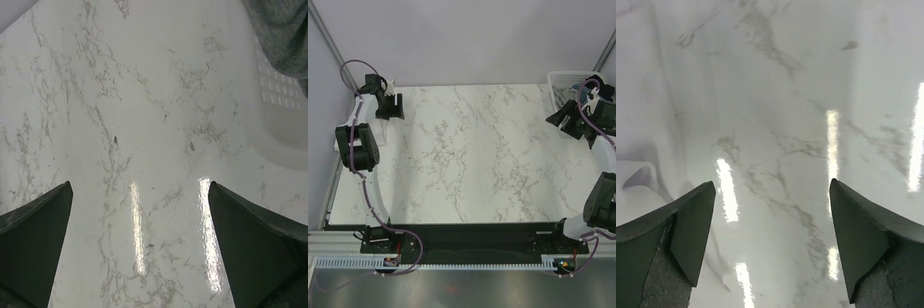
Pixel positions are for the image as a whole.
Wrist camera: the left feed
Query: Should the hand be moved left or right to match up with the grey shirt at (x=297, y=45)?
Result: Looks like right.
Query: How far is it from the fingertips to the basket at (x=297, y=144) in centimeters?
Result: Distance is 10.4 cm.
